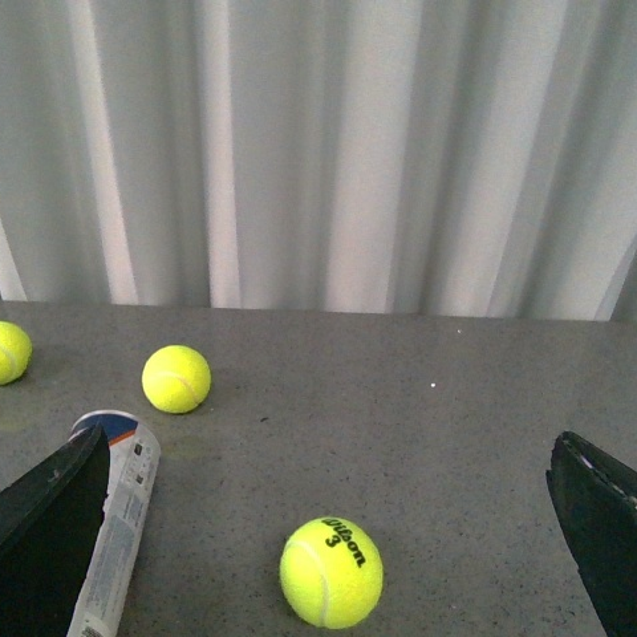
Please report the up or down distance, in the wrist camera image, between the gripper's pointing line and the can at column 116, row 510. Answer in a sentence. To bring the jaws onto the can at column 116, row 510 vertically in the wrist view, the gripper should travel 0.214 m down.
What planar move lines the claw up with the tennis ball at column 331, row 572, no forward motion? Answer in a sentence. To face the tennis ball at column 331, row 572 head-on, the hand should translate 0.024 m right and 0.221 m down.
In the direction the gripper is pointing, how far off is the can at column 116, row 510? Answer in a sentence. For the fingertips to be even with the can at column 116, row 510, the arm must advance 0.166 m.
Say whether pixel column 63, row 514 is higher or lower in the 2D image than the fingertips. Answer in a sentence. Pixel column 63, row 514 is lower in the 2D image.
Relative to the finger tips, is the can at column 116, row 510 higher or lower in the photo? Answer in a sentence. In the photo, the can at column 116, row 510 appears lower than the finger tips.
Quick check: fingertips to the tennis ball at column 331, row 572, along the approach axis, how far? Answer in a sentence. To be level with the tennis ball at column 331, row 572, the gripper must still advance 0.126 m.
